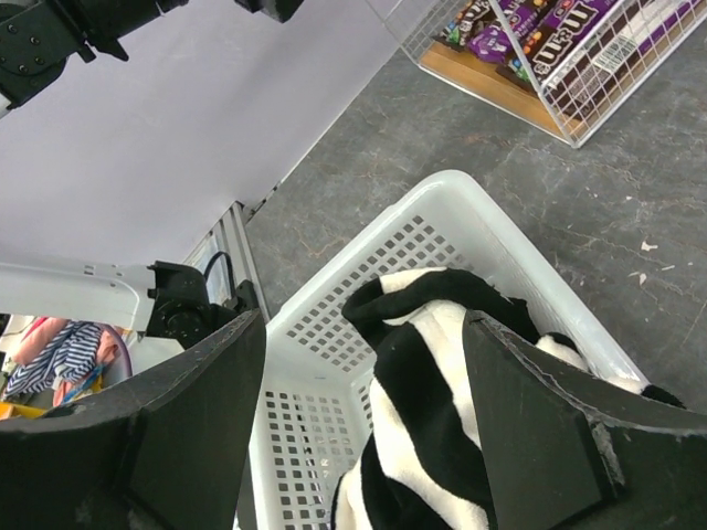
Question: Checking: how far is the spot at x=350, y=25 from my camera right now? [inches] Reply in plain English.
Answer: From the viewpoint of this photo, the spot at x=350, y=25 is 29.0 inches away.

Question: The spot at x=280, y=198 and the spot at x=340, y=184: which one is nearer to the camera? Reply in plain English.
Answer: Measured from the camera, the closer of the spot at x=280, y=198 and the spot at x=340, y=184 is the spot at x=340, y=184.

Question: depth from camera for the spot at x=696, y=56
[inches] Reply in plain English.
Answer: From the lens, the spot at x=696, y=56 is about 14.7 inches away.

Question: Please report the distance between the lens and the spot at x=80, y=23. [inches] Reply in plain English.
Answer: In camera coordinates, the spot at x=80, y=23 has a depth of 14.3 inches.

